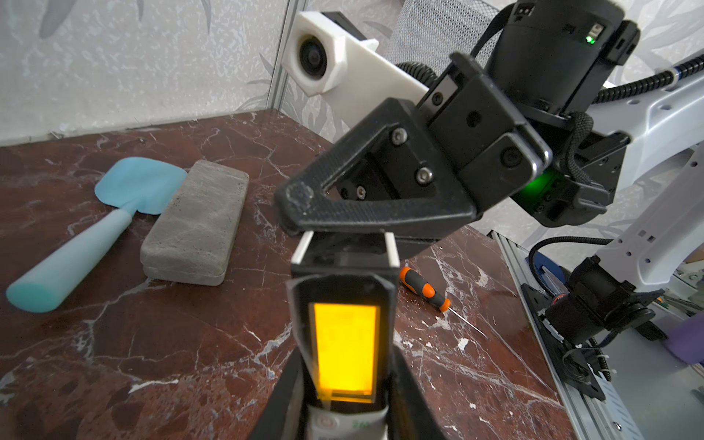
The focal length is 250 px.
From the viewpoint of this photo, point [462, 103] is 11.3 centimeters away.
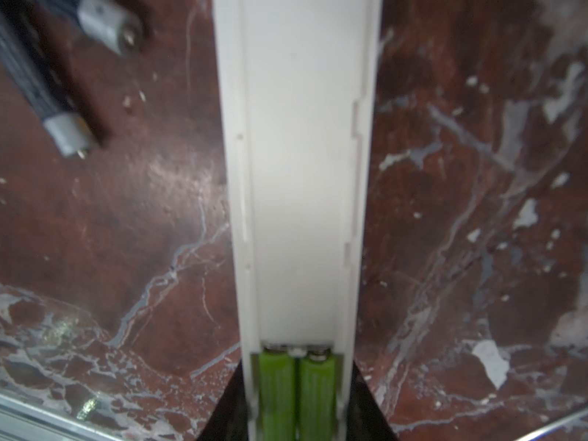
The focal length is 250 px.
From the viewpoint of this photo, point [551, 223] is 7.8 centimeters away.
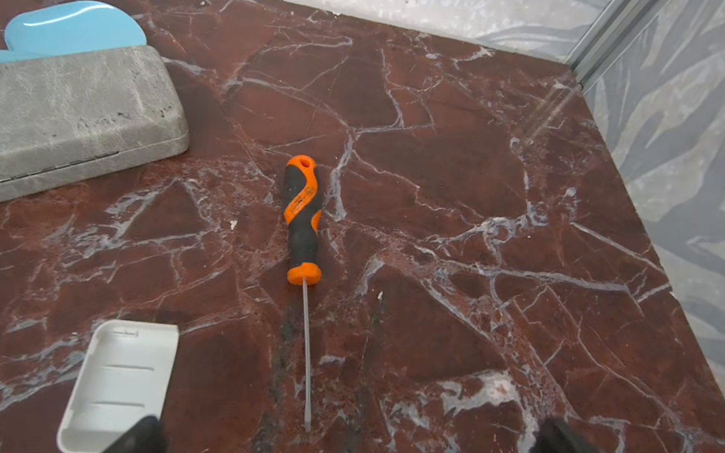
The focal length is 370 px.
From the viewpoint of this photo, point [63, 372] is 17.4 centimeters away.
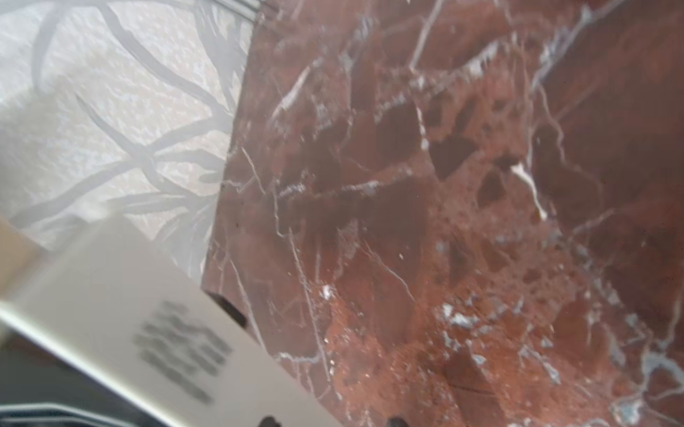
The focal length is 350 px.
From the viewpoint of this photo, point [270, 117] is 43.9 centimeters away.
